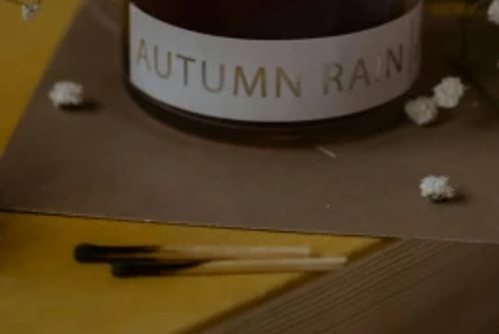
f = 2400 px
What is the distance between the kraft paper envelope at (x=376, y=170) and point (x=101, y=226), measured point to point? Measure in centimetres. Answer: approx. 7 centimetres
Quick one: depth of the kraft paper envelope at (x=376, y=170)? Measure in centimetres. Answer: approx. 55 centimetres
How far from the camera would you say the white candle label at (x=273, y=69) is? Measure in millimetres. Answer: approx. 546 millimetres
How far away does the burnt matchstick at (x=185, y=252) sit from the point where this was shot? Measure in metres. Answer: approx. 0.50 metres
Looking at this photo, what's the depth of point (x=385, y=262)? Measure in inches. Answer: approx. 21 inches
